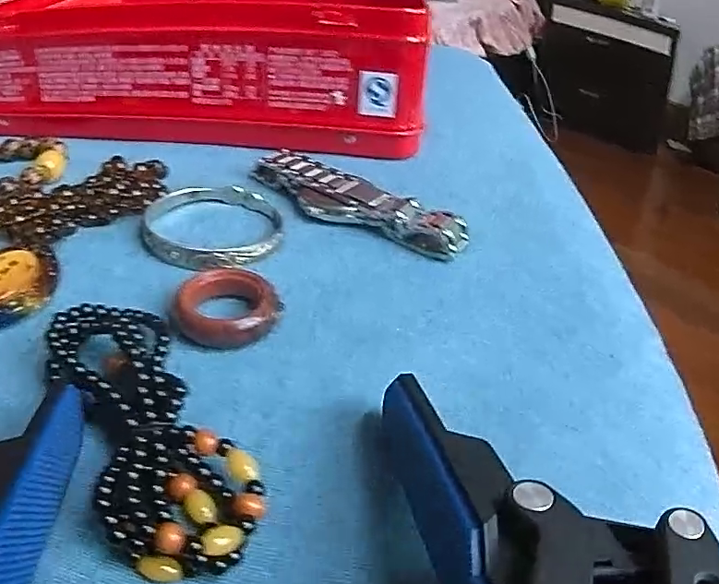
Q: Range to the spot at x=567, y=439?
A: About 12.7 cm.
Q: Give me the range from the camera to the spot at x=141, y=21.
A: About 21.2 cm.
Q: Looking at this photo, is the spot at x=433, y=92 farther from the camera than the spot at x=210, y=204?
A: Yes.
